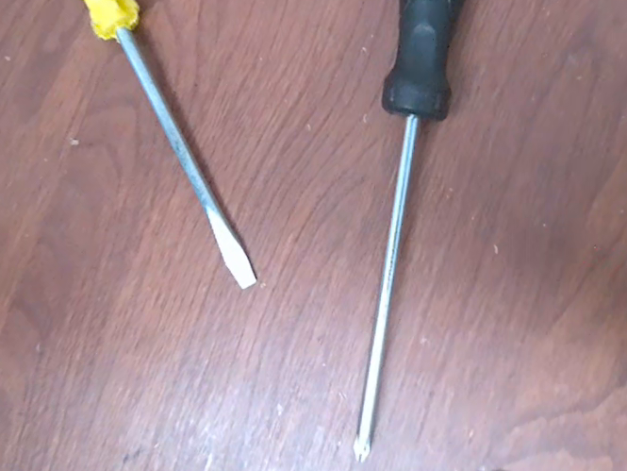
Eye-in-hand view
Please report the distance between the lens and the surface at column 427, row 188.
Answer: Approximately 0.200 m.
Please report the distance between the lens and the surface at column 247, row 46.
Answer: Approximately 0.213 m.
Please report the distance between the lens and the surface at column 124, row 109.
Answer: Approximately 0.224 m.
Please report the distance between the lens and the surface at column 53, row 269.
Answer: Approximately 0.231 m.
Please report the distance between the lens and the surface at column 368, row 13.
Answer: Approximately 0.203 m.
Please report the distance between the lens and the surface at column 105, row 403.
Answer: Approximately 0.227 m.
